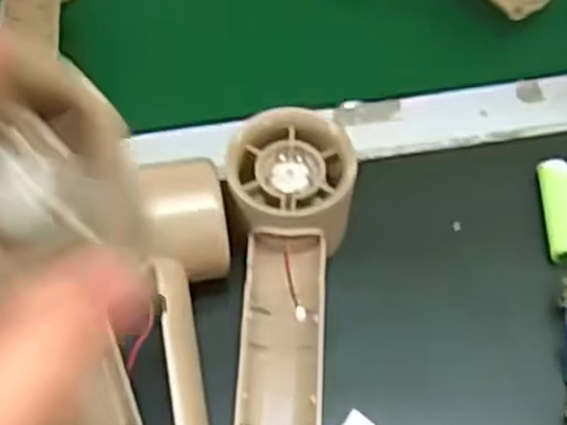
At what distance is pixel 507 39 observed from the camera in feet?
1.969

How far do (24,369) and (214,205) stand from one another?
0.665 ft

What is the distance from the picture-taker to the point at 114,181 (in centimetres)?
17.9

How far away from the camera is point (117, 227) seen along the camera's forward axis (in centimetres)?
17.7

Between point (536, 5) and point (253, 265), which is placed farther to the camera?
point (536, 5)

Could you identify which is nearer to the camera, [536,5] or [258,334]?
[258,334]

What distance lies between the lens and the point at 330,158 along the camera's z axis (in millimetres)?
369

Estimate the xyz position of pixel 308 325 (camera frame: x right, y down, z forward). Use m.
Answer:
(0.010, 0.047, 0.341)

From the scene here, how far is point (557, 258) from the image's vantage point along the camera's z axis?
389mm

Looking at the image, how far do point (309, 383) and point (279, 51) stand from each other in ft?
1.130

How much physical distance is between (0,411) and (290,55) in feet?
1.657

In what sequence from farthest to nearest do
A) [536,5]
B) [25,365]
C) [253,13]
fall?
1. [253,13]
2. [536,5]
3. [25,365]

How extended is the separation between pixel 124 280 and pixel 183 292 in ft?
0.561

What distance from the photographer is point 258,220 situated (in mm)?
356

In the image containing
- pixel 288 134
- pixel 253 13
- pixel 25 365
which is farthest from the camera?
pixel 253 13

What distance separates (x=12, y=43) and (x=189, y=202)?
0.174 metres

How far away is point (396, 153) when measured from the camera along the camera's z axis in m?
0.431

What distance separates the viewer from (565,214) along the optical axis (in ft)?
1.301

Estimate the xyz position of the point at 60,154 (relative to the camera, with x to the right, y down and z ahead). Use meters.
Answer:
(-0.051, -0.013, 0.184)

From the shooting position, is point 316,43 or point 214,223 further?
point 316,43

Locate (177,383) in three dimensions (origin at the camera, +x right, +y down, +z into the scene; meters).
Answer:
(-0.042, 0.068, 0.324)

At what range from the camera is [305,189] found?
360 mm

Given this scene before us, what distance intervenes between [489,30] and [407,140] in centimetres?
20.9
